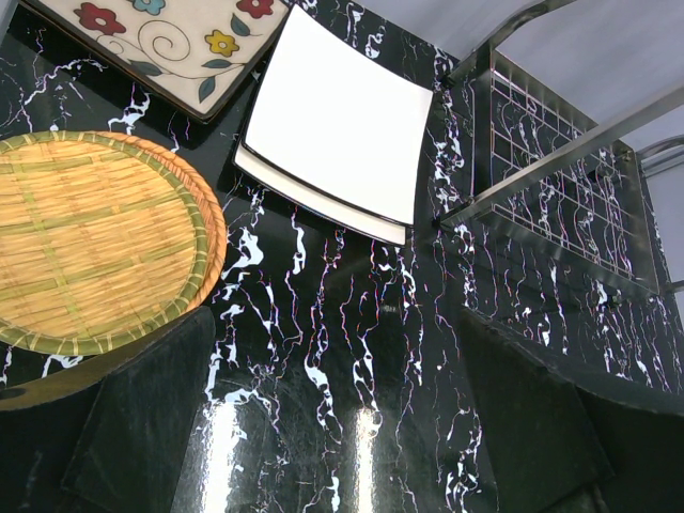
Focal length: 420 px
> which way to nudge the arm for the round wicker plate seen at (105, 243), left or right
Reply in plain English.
That's left.
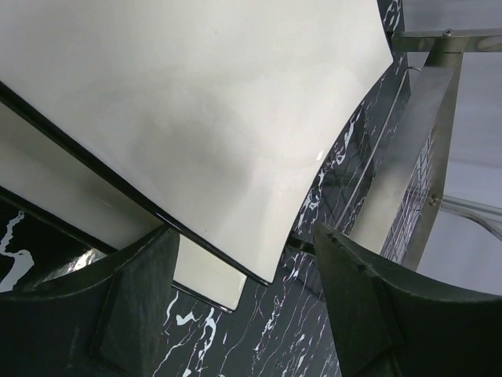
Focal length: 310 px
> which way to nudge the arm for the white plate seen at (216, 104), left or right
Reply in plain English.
That's left.
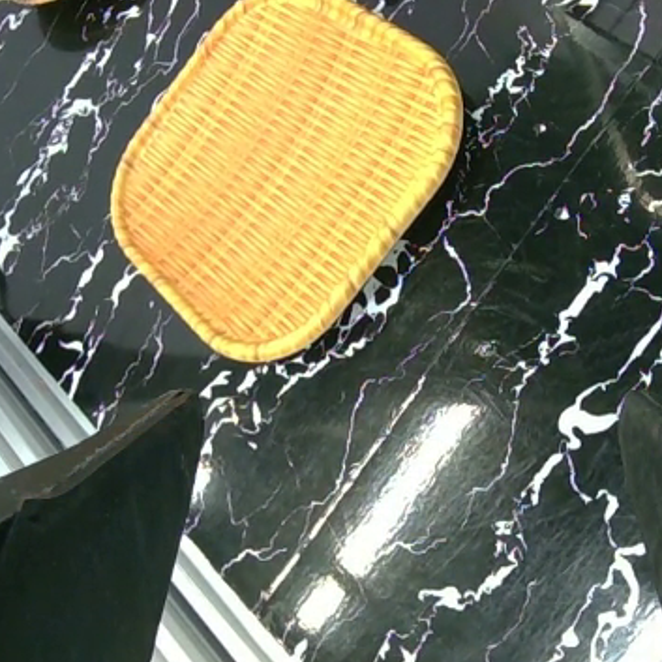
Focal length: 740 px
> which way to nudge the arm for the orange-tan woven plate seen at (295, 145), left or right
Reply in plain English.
That's left.
